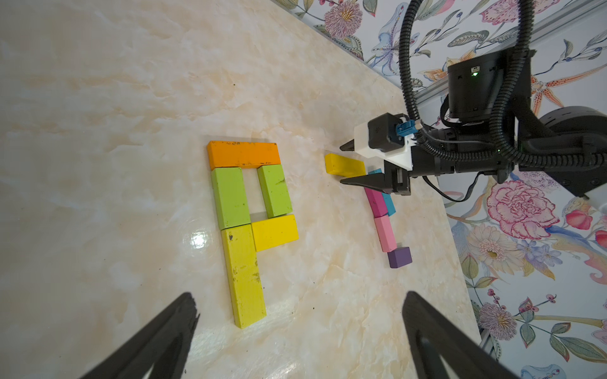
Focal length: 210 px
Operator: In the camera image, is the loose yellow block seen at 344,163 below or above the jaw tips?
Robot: The loose yellow block seen at 344,163 appears above the jaw tips in the camera image.
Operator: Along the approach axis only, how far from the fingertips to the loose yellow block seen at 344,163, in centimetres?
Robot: Around 27.6 centimetres to go.
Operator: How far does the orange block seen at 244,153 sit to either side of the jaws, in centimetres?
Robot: Probably 6.5 centimetres left.
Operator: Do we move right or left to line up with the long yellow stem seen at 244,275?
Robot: From what I can see, left.
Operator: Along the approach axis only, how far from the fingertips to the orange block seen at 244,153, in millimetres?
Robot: 172 millimetres or so.
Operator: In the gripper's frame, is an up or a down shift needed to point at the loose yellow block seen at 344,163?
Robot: You'd move down.
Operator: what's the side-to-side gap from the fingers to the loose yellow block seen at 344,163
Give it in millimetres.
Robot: 75 millimetres right or so.
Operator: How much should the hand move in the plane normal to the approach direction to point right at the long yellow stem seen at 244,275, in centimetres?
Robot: Move the gripper 5.6 centimetres left and 8.2 centimetres down.
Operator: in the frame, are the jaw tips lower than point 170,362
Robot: No.
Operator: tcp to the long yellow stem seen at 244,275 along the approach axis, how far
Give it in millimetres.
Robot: It's 88 millimetres.
